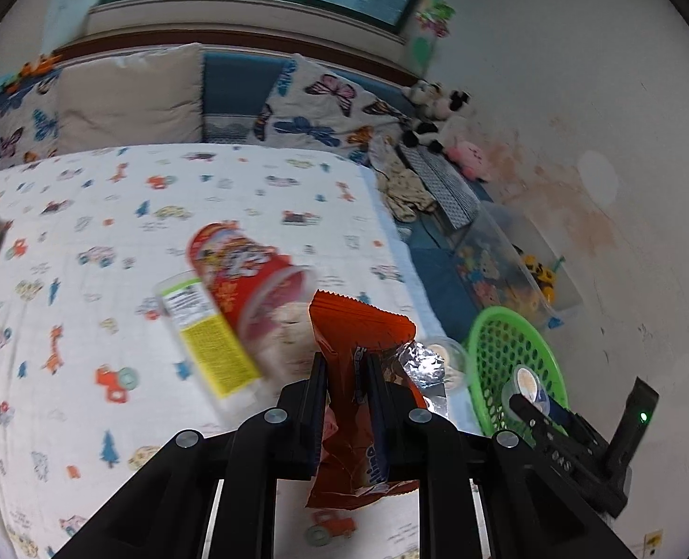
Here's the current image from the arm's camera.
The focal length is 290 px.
point (465, 119) depth value	1.061 m
camera range to point (187, 220)	0.317 m
viewer distance to point (147, 142)	0.744 m
distance camera to point (387, 174)	1.056 m
less depth (point (301, 208) vs point (443, 52))	Point (301, 208)
point (418, 130) distance from viewpoint	1.181 m
distance point (443, 52) to point (465, 119)	0.548 m
